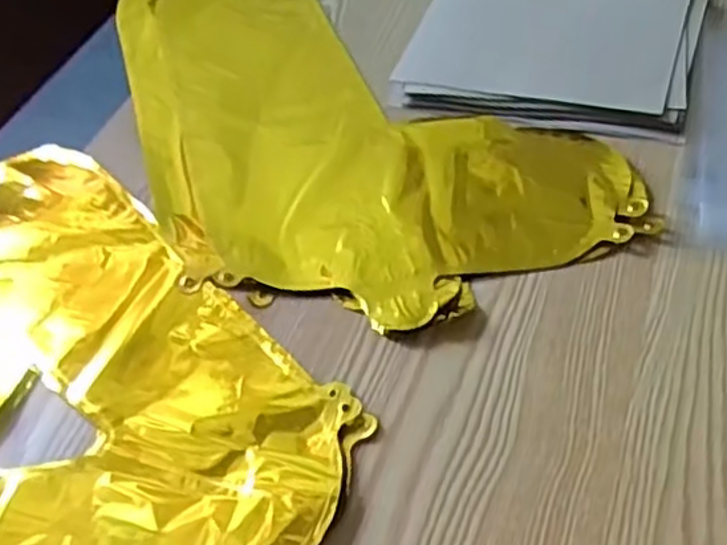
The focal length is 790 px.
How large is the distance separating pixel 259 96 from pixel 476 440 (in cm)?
34.1

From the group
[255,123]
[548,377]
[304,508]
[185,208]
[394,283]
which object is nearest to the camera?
[304,508]

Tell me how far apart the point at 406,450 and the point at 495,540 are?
0.065 meters

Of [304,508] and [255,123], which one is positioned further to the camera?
[255,123]

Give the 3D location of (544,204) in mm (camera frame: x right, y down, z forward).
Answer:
(115, -41, 492)

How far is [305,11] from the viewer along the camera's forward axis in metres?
0.692

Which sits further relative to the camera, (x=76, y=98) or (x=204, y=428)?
(x=76, y=98)

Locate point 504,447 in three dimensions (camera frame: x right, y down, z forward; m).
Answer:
(0.071, 0.088, 0.383)

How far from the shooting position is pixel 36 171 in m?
0.587

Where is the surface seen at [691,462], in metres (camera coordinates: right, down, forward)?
(0.159, 0.092, 0.362)

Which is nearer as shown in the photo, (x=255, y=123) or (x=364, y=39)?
(x=255, y=123)

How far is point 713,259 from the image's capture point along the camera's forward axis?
450 mm

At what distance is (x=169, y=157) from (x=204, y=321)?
0.158 m

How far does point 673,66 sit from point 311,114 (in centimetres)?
26.5

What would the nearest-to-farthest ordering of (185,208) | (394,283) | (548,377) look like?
1. (548,377)
2. (394,283)
3. (185,208)

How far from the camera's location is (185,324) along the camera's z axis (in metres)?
0.462

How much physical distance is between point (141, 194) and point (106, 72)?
22.1 cm

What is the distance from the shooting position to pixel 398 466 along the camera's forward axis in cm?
38.3

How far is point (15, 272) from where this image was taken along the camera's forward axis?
52.7 cm

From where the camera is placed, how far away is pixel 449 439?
391 mm

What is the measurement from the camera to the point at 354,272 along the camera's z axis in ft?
1.555

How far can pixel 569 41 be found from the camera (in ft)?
2.013

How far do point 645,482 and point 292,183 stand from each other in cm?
30.2
